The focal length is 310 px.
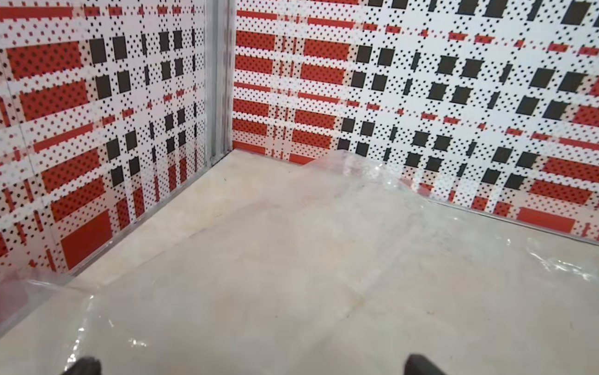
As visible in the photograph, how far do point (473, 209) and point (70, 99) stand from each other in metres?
0.53

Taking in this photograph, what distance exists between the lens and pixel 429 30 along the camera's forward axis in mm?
456

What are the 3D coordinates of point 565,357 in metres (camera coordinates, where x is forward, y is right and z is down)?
(0.291, 0.212, 0.131)

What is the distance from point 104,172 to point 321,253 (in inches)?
10.16

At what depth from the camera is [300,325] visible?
0.26 metres

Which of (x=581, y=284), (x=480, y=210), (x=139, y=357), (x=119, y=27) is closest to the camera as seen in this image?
(x=139, y=357)

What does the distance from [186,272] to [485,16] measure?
460mm

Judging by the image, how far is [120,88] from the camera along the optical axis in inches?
12.80

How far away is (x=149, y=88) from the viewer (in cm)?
37.0

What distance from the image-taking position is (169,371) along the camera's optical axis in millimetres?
206

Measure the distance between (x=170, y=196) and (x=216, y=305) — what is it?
243 mm

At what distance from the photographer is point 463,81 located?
47.6cm

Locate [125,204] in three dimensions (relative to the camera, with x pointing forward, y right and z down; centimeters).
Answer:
(36.5, -22.2, 2.0)

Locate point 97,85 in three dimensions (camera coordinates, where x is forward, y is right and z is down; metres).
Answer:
(0.295, -0.210, -0.099)

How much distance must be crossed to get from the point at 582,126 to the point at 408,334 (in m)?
0.38

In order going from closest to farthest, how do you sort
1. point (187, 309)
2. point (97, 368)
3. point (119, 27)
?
1. point (97, 368)
2. point (187, 309)
3. point (119, 27)

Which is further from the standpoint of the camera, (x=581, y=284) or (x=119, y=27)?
(x=581, y=284)

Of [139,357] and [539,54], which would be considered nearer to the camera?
[139,357]

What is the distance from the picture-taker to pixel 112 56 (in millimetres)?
306

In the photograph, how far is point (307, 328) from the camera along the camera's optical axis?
26.0cm

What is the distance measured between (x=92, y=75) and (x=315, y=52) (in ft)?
1.07

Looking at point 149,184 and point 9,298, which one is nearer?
point 9,298

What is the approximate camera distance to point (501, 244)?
1.391 feet
